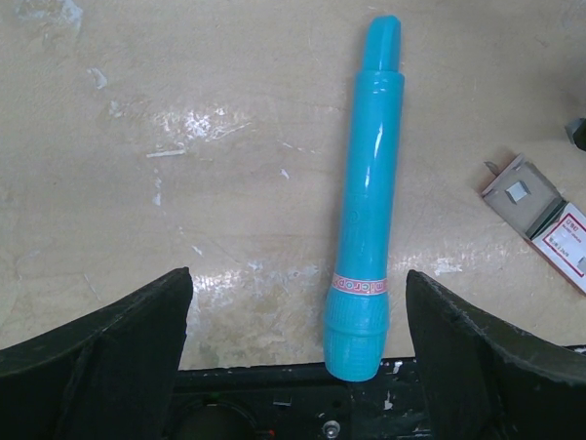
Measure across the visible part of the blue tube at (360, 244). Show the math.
Actual size ≈ 23.1 cm
Edges: (352, 381), (375, 19)
Apparent size = √((375 − 352)² + (381 − 19)²) = 363 px
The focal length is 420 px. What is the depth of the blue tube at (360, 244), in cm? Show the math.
Depth = focal length × actual size / apparent size = 420 × 23.1 / 363 = 26.7 cm
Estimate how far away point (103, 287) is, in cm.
29.7
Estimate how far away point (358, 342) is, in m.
0.267
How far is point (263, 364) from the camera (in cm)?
31.3
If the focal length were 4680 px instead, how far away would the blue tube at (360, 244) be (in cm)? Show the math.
Depth = focal length × actual size / apparent size = 4680 × 23.1 / 363 = 297.8 cm
